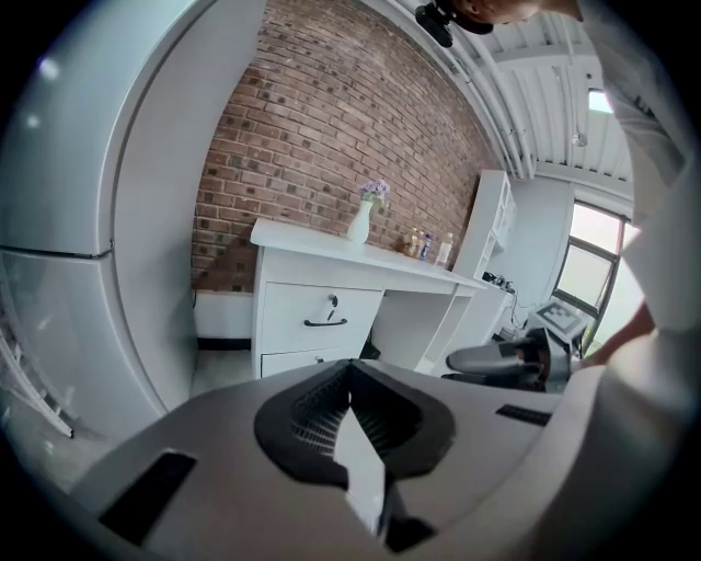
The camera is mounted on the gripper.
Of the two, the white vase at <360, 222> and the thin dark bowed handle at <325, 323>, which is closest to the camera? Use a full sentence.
Of the two, the white vase at <360, 222> and the thin dark bowed handle at <325, 323>, the one nearest the camera is the thin dark bowed handle.
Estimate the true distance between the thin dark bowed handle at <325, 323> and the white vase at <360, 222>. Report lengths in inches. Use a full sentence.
The thin dark bowed handle at <325, 323> and the white vase at <360, 222> sit about 21.8 in from each other.
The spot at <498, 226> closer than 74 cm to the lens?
No.
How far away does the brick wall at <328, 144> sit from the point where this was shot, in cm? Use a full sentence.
The camera is separated from the brick wall at <328, 144> by 69.0 cm.
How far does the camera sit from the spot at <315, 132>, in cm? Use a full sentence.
From the lens, the spot at <315, 132> is about 63.8 cm away.
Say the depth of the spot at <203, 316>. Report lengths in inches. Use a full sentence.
The range from the camera to the spot at <203, 316> is 26.8 in.
